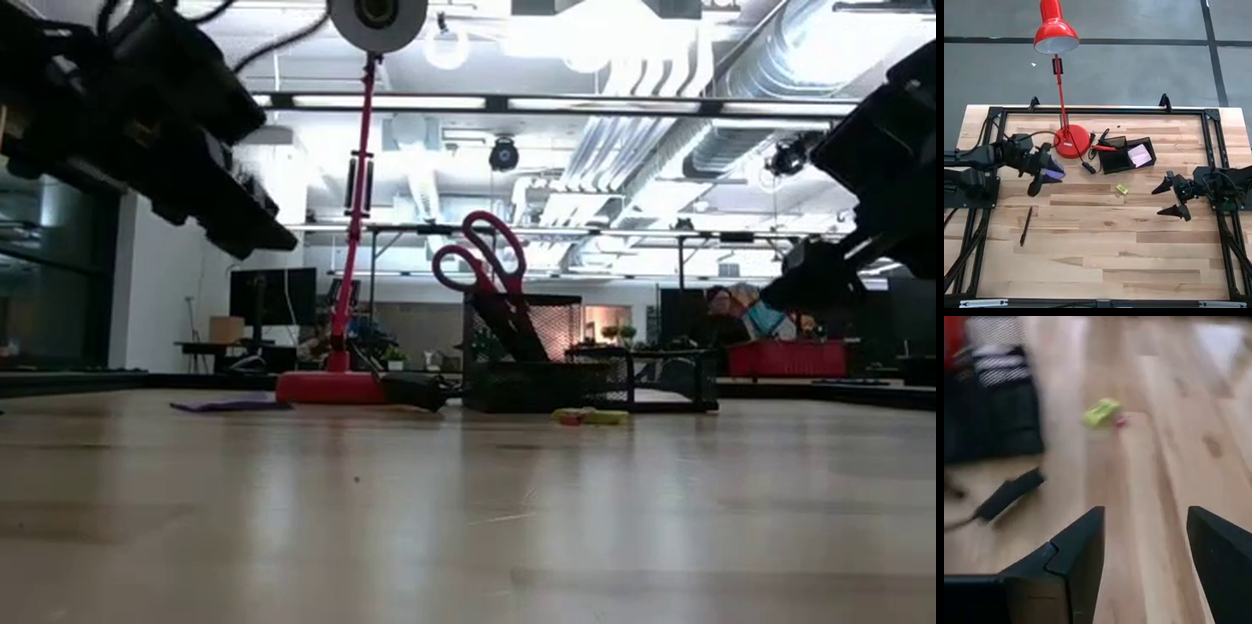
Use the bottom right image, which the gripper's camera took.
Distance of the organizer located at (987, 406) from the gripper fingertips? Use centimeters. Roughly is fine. 27 centimeters away.
